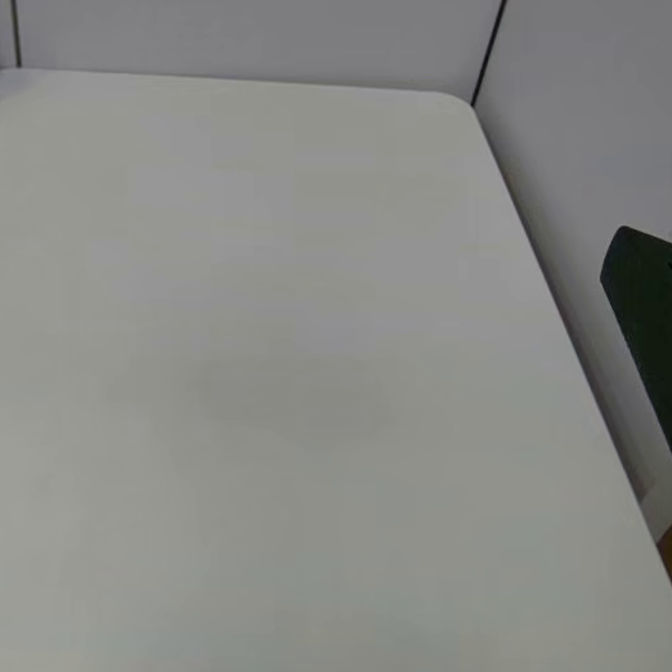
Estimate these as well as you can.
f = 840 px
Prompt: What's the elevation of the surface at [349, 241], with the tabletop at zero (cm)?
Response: 0.0

